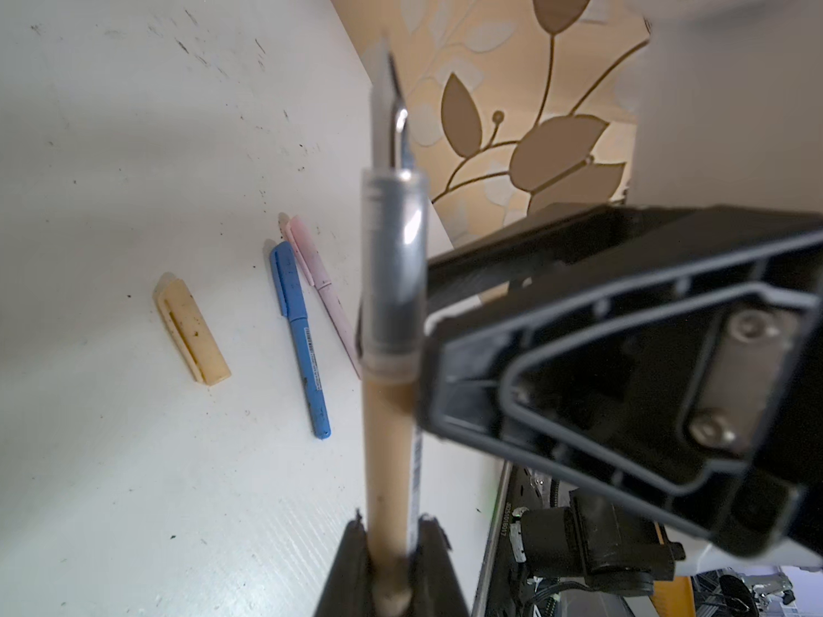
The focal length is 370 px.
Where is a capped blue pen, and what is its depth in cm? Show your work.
Position in the image: (300, 345)
Opposite edges: (278, 244), (324, 439)
Size in pixels = √((324 − 278)² + (439 − 244)²) = 200 px
Real size ≈ 13.6 cm
Depth = focal length × real size ÷ size in pixels = 370 × 13.6 ÷ 200 = 25.2 cm
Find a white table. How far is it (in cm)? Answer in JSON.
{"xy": [34, 459], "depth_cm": 14.5}
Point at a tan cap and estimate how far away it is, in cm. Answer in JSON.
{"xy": [190, 330], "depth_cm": 20.0}
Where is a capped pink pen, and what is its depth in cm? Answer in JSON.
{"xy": [316, 275], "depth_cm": 29.7}
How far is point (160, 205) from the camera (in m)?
0.220
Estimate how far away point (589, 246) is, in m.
0.100
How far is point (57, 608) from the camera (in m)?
0.136
